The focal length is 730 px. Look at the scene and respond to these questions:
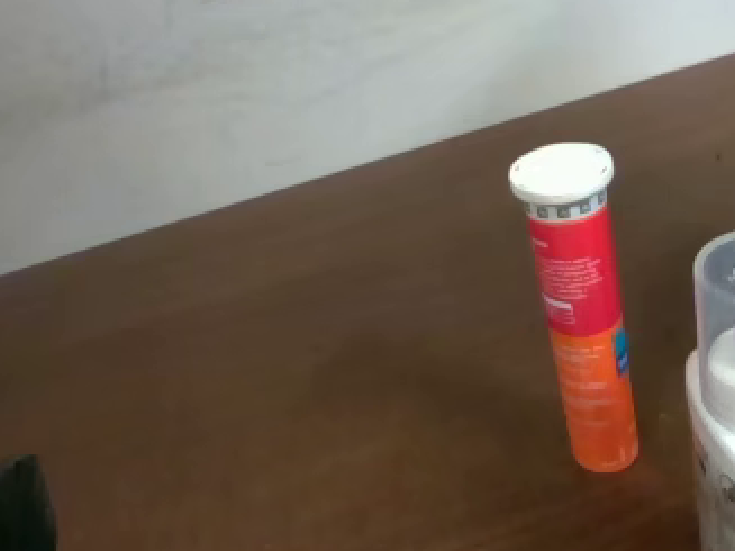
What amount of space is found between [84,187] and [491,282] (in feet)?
1.200

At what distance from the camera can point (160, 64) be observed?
0.571 metres

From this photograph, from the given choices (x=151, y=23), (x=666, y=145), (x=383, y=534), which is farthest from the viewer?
(x=151, y=23)

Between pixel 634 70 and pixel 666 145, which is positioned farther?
pixel 634 70

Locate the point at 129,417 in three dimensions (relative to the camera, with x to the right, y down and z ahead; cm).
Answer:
(-13.5, 8.0, 43.0)

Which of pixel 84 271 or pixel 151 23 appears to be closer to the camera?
pixel 151 23

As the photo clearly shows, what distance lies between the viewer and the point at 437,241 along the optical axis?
1.618 feet

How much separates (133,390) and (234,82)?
26.1 centimetres

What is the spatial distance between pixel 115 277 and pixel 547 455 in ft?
1.286

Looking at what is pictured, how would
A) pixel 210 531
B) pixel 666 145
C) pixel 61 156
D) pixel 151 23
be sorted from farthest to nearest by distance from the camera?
pixel 61 156 → pixel 151 23 → pixel 666 145 → pixel 210 531

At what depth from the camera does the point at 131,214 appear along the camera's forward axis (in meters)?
0.632

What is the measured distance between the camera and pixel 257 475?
1.189 feet

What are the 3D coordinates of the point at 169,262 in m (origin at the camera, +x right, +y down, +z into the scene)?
(-0.154, -0.011, 0.584)

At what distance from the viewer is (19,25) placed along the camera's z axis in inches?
21.54

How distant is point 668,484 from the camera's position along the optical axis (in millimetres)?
288

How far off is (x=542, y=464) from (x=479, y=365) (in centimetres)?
7.4

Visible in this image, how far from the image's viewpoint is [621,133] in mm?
546

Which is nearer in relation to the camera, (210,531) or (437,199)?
(210,531)

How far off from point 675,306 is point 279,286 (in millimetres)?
255

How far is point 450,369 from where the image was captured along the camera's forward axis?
0.384 m

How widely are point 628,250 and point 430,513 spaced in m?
0.203

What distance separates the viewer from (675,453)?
0.298m

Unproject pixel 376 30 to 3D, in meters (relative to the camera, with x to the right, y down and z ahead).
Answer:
(0.008, -0.196, 0.575)
